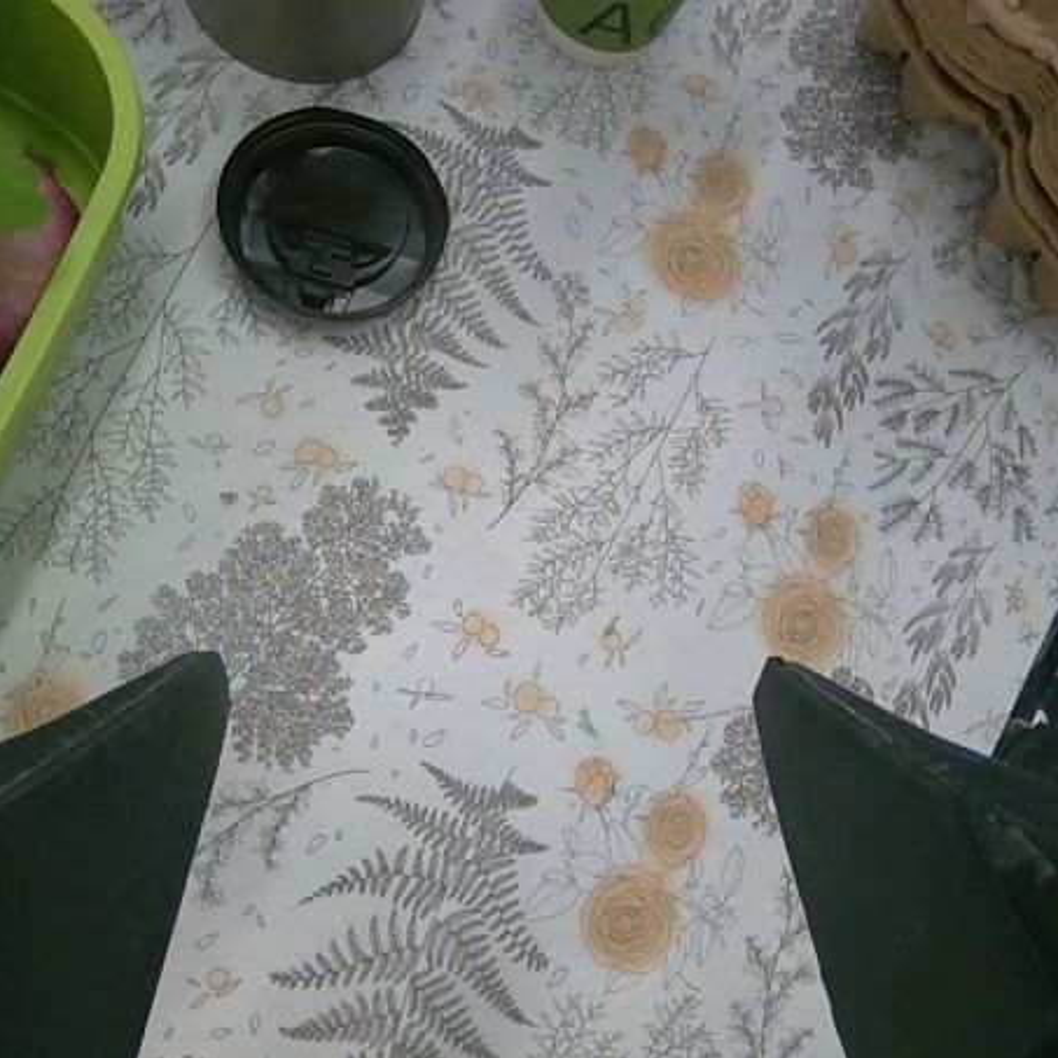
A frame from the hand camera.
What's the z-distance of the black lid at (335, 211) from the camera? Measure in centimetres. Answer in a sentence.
From the lens, the black lid at (335, 211) is about 38.1 cm away.

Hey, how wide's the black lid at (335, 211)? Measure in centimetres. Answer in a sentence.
Measured across, the black lid at (335, 211) comes to 9.0 cm.

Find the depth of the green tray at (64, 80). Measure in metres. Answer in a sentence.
The distance between the lens and the green tray at (64, 80) is 0.325 m.

